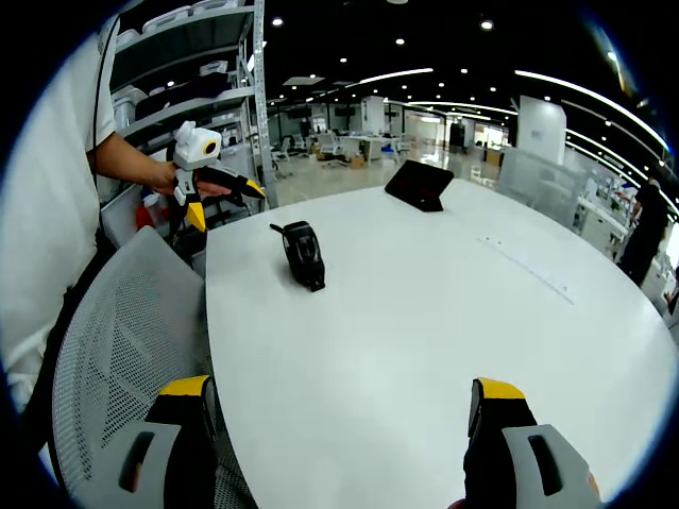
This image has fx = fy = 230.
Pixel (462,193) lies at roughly 28.5 inches from the camera.
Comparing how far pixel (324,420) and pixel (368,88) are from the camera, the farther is pixel (368,88).
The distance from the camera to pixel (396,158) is 164.8 inches.
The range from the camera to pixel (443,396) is 7.2 inches.
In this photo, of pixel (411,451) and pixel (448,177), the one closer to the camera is pixel (411,451).
